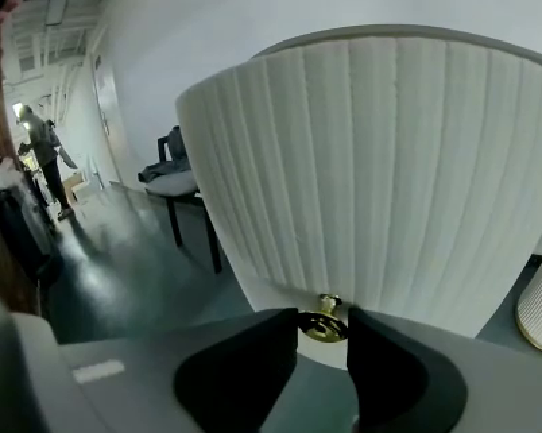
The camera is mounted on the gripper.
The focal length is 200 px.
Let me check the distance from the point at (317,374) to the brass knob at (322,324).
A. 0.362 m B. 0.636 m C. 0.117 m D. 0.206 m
B. 0.636 m

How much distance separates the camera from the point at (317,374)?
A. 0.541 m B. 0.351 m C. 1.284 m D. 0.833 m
A. 0.541 m

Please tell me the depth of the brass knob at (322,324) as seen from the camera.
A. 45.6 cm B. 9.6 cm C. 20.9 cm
B. 9.6 cm

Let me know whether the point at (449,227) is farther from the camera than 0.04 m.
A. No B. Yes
B. Yes

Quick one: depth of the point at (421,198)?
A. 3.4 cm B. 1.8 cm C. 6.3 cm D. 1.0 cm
C. 6.3 cm

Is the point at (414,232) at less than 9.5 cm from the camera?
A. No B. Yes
B. Yes

